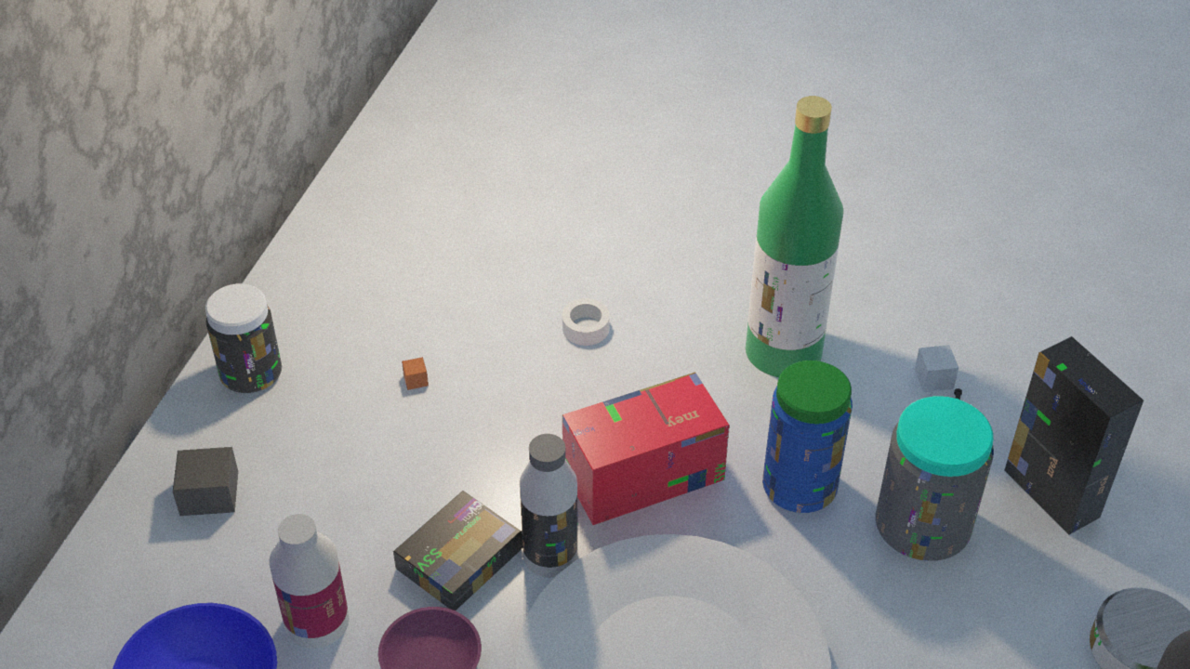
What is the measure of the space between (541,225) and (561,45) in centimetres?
32.3

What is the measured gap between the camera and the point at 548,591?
1.35 meters

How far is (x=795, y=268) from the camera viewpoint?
1.44 metres

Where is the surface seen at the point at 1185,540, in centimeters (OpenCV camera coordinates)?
(52.3, 18.2, 141.3)

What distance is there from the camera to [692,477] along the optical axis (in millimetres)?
1434

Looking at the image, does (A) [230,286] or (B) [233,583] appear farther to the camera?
(A) [230,286]

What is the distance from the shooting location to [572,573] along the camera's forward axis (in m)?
1.37

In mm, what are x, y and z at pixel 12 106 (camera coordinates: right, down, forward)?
(-451, -177, 1235)

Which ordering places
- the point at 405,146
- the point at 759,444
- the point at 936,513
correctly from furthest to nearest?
the point at 405,146, the point at 759,444, the point at 936,513

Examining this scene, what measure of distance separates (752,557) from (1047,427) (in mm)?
280

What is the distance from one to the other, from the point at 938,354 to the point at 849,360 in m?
0.09

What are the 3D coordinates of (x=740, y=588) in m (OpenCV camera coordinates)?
(0.124, 0.217, 1.363)

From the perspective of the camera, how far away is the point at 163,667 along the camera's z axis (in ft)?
4.31

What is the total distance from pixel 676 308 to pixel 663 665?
42.3 centimetres

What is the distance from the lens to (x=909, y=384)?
5.061ft

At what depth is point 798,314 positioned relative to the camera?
148.5 centimetres

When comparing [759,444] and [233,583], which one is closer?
[233,583]

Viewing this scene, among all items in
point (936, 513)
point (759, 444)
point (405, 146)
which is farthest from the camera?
point (405, 146)

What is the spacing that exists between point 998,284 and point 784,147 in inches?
11.78

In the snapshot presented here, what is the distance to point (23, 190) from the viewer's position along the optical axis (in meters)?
1.27

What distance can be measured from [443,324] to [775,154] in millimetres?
442

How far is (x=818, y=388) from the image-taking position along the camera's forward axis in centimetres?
135.3

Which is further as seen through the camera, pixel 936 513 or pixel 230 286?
pixel 230 286
